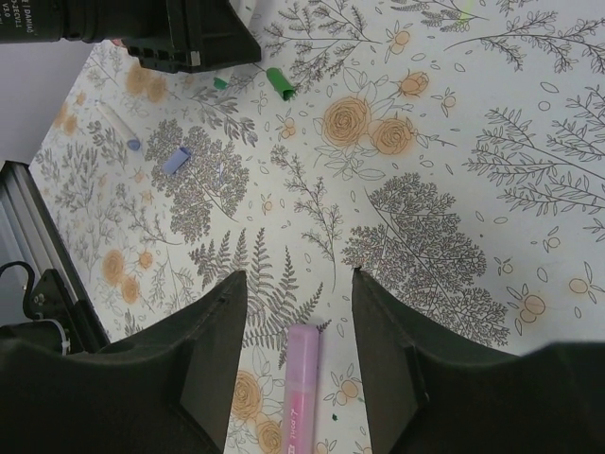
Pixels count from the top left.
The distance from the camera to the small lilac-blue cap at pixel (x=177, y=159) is 366 millimeters.
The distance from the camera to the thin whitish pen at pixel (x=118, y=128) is 416 millimeters.
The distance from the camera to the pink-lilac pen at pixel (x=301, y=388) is 265 millimeters.
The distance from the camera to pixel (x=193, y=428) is 77 millimeters.
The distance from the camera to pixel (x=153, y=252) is 382 millimeters.
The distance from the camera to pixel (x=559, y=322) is 207 millimeters.
